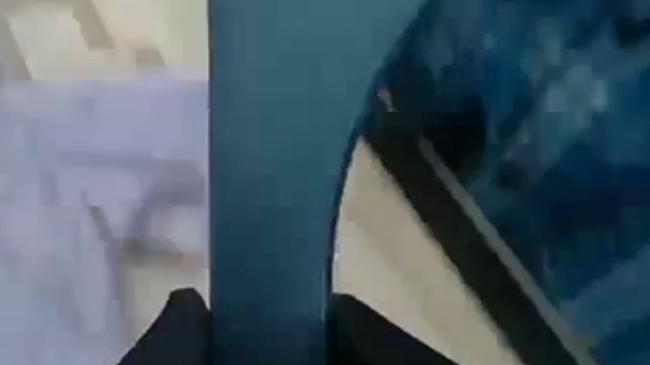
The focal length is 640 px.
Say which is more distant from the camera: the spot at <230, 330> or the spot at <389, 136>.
spot at <389, 136>
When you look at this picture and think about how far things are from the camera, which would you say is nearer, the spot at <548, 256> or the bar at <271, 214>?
bar at <271, 214>
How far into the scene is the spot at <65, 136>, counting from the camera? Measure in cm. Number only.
35.8
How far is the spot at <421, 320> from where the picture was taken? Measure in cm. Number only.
37.0
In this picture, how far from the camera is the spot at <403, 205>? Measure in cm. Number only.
41.4
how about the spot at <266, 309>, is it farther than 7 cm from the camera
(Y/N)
Y.
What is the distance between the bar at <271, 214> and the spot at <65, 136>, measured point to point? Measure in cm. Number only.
30.4
